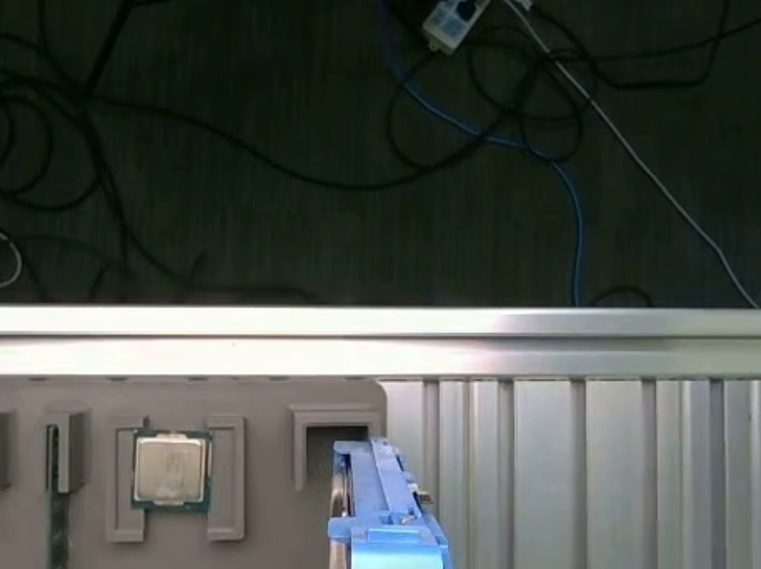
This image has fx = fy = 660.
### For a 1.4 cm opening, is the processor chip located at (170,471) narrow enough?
no

